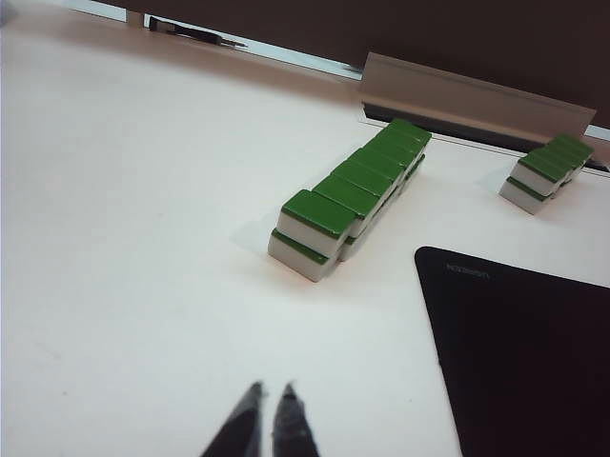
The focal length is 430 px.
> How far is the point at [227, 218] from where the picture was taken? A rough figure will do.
13 inches
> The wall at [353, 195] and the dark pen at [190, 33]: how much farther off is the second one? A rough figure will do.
12 inches
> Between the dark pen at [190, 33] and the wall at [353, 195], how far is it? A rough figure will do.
17 inches
